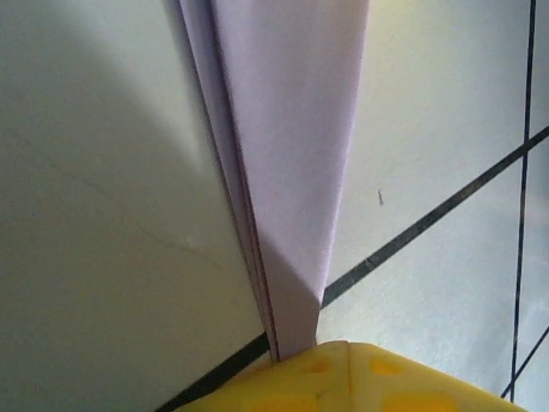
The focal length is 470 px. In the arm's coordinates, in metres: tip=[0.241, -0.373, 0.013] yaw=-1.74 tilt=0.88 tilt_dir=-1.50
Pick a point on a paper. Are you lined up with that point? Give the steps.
Paper: pixel (296, 85)
Going straight down, the gripper lands at: (330, 360)
Offset right in the image ≈ -0.007 m
Offset up in the image ≈ 0.056 m
Image right, in the arm's axes = (cos(yaw), sin(yaw)) = (cos(-1.74), sin(-1.74)) = (-0.168, -0.986)
Image up, in the arm's axes = (-sin(yaw), cos(yaw)) = (0.986, -0.168)
Move = offset right × image right + offset up × image up = -0.007 × (-0.168, -0.986) + 0.056 × (0.986, -0.168) = (0.056, -0.003) m
Goal = tip + move = (0.241, -0.373) + (0.056, -0.003) = (0.297, -0.376) m
Distance to move = √(0.056² + (-0.003)²) = 0.056 m
Lined up (within 0.02 m)? 0.056 ≥ 0.02, so no
